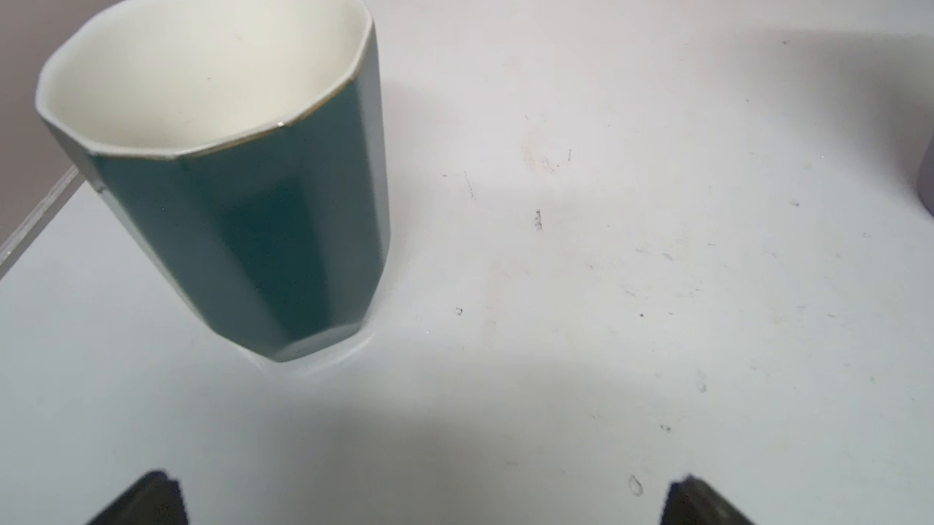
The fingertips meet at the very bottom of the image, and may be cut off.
<question>sideways offset the dark green mug at <208, 99> vs gripper
Give it in mm.</question>
<answer>The lateral offset of the dark green mug at <208, 99> from the gripper fingertips is 75 millimetres to the left.</answer>
<question>Give me the depth of the dark green mug at <208, 99>. Give it in mm.</question>
<answer>The depth at the dark green mug at <208, 99> is 170 millimetres.</answer>
